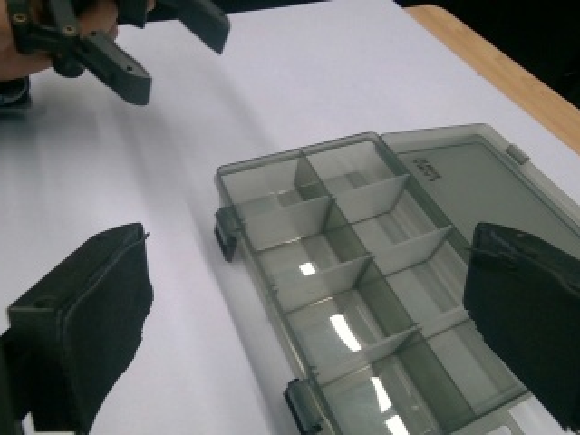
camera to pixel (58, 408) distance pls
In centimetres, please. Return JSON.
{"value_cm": 6.1}
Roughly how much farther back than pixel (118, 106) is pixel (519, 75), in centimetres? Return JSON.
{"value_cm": 14.4}
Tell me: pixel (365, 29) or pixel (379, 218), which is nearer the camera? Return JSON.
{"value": "pixel (379, 218)"}
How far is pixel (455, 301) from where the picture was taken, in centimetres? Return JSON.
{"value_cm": 27.0}
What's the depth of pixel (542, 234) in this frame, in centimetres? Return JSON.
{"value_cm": 31.6}
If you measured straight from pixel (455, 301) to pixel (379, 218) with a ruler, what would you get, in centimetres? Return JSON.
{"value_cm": 8.0}
